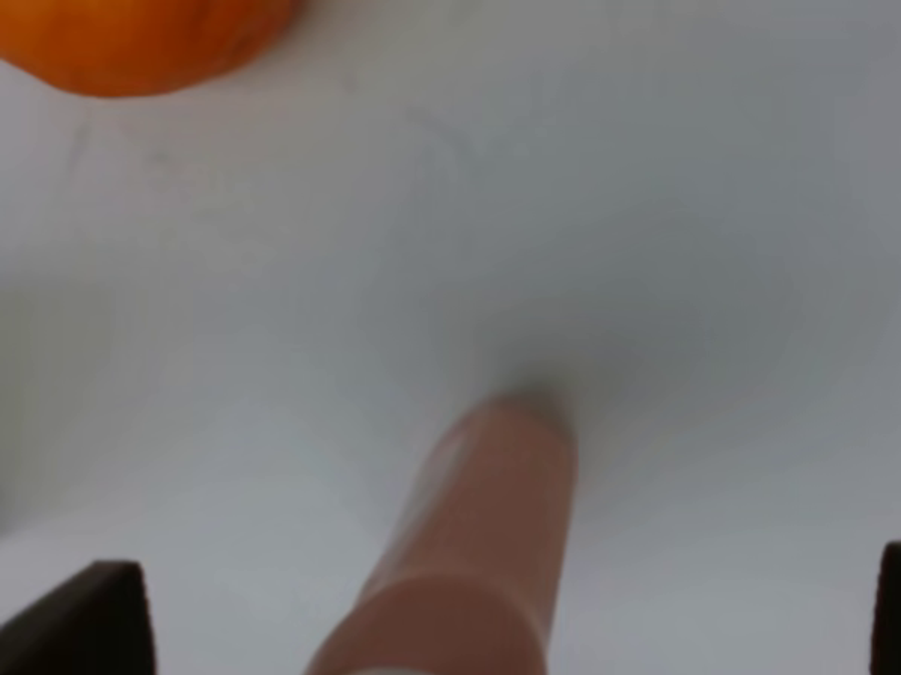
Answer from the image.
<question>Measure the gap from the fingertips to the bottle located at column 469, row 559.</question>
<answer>0.030 metres</answer>
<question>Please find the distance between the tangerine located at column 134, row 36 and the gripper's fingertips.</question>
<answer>0.110 metres</answer>
